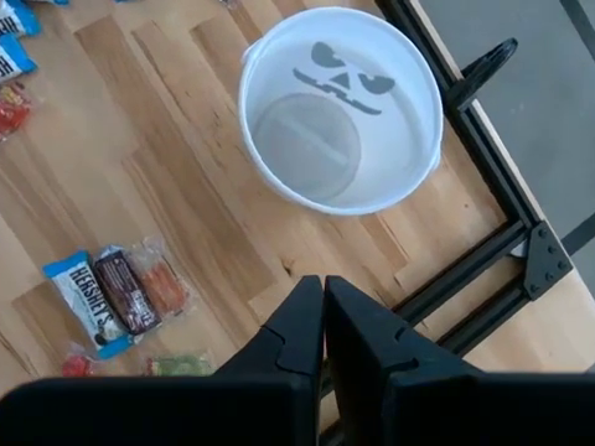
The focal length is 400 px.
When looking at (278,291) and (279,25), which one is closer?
(279,25)

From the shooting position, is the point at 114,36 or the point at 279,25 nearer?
the point at 279,25

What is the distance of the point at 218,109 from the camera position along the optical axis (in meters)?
0.376

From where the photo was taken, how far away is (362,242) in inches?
15.75

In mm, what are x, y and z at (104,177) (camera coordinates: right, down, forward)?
(-170, -40, 351)

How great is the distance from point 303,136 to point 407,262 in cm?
16.3

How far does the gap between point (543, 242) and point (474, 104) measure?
16.0 centimetres

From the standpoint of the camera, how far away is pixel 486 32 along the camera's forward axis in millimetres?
1461

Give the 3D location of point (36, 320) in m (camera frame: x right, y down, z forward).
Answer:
(-0.220, 0.082, 0.333)

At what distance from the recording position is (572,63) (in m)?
1.536

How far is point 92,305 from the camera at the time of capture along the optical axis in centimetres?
33.0

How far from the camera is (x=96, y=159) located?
350 mm

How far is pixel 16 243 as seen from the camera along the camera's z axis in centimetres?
33.3

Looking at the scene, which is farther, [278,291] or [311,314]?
[278,291]

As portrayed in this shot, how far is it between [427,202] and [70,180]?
340 mm

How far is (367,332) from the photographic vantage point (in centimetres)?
7.2

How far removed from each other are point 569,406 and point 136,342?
36.0cm

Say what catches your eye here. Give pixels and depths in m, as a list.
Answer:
- white cup (337,113): 0.397 m
